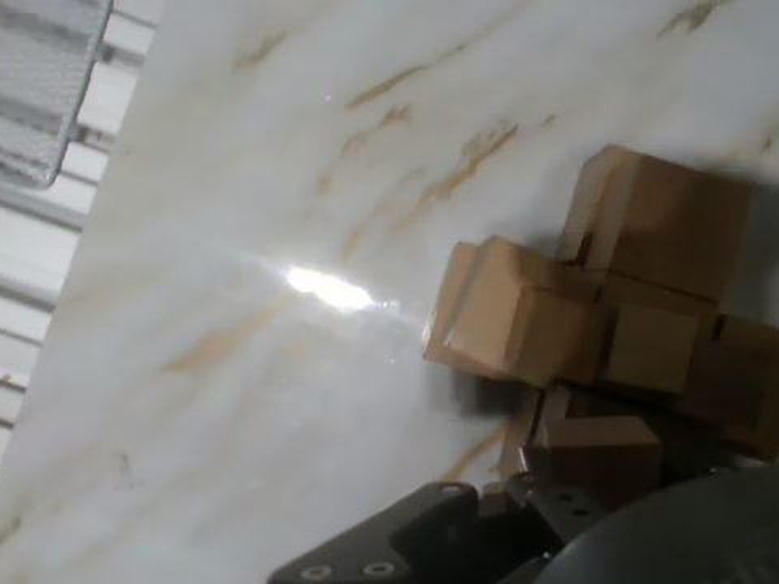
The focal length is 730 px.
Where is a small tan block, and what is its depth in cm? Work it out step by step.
Location: (653, 338)
Endpoints: (612, 341), (691, 358)
Size in the image = sqrt((691 - 612)**2 + (358 - 341)**2) = 81 px
True size ~ 3.0 cm
Depth = focal length * true size / size in the image = 730 * 3.0 / 81 = 27.0 cm
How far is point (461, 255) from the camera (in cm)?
34.7
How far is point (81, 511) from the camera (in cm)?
38.9
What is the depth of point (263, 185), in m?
0.394
